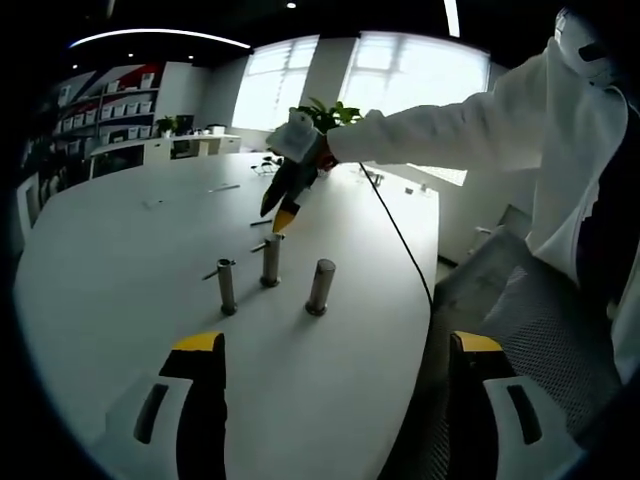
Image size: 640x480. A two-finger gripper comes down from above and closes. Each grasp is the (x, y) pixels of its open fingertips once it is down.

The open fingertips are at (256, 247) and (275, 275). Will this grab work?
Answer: Yes

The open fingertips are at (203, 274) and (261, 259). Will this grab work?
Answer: No

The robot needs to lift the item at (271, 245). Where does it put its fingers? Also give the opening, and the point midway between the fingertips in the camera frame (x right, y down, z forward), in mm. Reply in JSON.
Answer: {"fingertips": [[254, 257], [286, 265]], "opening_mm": 41, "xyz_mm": [-75, 20, 245]}

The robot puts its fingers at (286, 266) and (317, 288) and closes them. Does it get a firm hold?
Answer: No

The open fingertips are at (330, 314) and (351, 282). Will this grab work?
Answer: No

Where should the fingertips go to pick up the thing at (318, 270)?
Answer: [[303, 276], [338, 298]]

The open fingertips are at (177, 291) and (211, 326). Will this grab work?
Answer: No

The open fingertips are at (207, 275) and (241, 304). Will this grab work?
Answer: Yes

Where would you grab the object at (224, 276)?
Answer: [[215, 283], [238, 291]]

